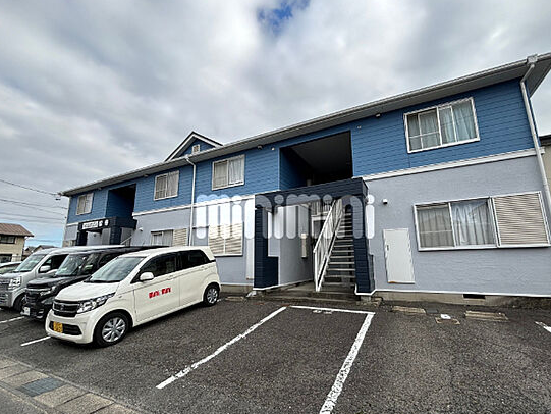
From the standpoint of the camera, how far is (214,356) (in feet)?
12.2

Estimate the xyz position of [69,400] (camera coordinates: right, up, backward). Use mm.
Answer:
(-2380, -2244, -2853)

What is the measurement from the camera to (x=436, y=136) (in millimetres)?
6837

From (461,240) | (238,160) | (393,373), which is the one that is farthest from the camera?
(238,160)

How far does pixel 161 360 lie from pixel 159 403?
46.2 inches

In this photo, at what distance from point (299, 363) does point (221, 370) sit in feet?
3.53

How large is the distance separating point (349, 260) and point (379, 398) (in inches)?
226

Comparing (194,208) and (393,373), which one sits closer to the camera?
(393,373)

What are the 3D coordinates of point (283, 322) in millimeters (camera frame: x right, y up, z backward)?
(179, -2431, -5034)

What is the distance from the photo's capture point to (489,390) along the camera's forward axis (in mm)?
2486

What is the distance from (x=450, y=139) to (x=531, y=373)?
227 inches

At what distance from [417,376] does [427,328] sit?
1.83 meters

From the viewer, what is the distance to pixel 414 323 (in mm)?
4583

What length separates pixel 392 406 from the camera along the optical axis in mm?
2318

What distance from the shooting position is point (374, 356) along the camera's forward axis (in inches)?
132

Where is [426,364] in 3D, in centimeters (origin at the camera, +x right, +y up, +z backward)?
(200, -209, -309)

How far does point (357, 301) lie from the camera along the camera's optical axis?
6138 millimetres

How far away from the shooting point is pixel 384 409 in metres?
2.28

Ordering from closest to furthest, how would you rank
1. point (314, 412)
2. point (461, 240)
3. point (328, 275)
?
point (314, 412), point (461, 240), point (328, 275)

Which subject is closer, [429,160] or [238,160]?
[429,160]

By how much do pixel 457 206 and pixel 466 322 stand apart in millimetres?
3066

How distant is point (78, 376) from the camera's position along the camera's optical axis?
3.43 metres

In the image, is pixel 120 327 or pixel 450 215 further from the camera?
pixel 450 215
